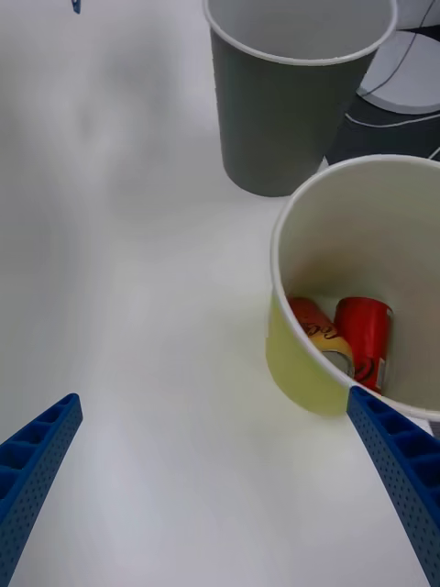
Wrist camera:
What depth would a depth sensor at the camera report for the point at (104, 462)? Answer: 40.7 centimetres
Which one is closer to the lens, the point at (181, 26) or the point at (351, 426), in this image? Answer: the point at (351, 426)
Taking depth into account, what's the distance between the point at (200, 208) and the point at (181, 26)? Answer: 48.2 centimetres
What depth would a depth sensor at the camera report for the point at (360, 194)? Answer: 32.2 centimetres
